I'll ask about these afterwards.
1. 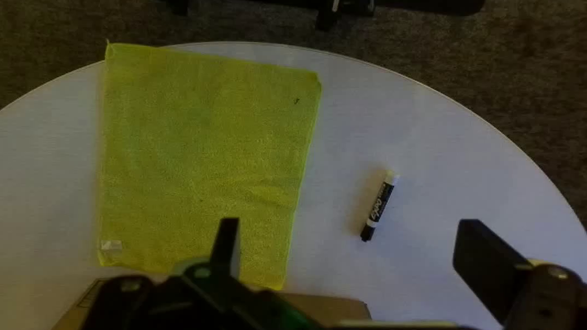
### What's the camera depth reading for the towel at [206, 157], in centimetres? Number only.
62.7

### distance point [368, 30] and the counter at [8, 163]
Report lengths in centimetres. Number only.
100.5

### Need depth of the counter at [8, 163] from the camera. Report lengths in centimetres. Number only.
62.5

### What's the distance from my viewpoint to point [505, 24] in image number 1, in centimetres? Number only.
123.8

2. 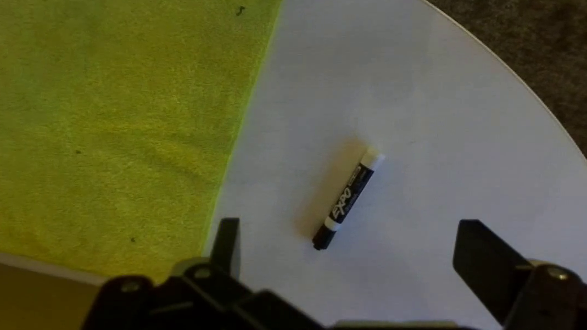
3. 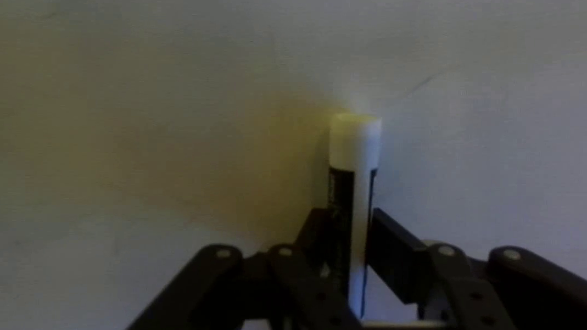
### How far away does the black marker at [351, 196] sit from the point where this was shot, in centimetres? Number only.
14.8

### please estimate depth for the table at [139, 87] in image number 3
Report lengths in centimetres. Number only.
15.0

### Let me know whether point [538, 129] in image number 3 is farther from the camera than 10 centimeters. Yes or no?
yes

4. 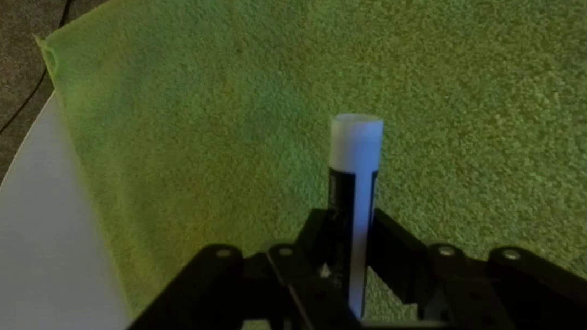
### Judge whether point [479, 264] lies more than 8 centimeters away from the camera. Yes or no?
yes

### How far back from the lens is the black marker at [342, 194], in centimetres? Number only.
14.8

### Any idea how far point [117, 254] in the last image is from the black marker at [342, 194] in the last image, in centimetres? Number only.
19.1

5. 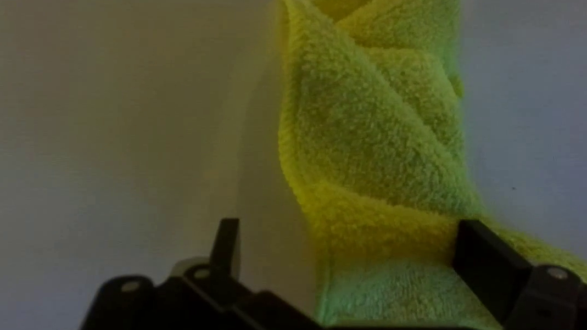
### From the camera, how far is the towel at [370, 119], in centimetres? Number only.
15.6

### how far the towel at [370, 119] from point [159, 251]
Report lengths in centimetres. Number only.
12.4

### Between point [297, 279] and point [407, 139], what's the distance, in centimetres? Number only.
9.0

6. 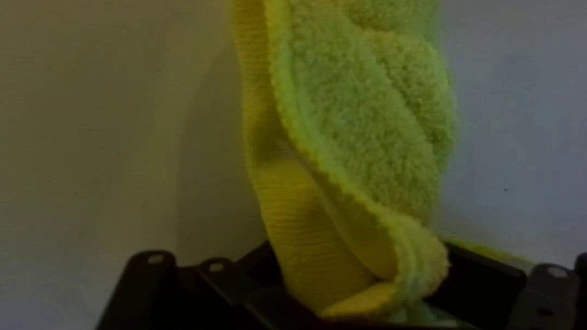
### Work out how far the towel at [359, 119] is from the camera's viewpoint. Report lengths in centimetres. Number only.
12.3

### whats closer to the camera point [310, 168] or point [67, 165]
point [310, 168]

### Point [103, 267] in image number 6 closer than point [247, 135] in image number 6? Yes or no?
no

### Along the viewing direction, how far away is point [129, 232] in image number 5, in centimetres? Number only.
20.2

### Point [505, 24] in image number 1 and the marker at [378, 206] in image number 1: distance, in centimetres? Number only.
90.5

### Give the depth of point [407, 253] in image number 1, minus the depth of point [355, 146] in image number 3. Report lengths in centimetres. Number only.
53.3

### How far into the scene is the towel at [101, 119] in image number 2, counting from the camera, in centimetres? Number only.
40.4

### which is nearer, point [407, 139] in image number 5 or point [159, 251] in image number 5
point [407, 139] in image number 5

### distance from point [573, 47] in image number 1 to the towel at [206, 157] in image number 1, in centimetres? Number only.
120.0

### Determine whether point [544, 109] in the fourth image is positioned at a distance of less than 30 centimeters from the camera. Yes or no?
yes

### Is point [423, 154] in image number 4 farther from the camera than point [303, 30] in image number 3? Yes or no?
yes

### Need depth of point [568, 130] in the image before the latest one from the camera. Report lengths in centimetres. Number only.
18.6

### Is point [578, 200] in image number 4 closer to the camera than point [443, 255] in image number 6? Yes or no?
no

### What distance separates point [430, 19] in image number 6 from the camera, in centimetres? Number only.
14.7

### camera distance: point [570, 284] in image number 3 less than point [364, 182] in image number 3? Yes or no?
yes

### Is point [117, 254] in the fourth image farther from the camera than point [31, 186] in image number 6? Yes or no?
yes

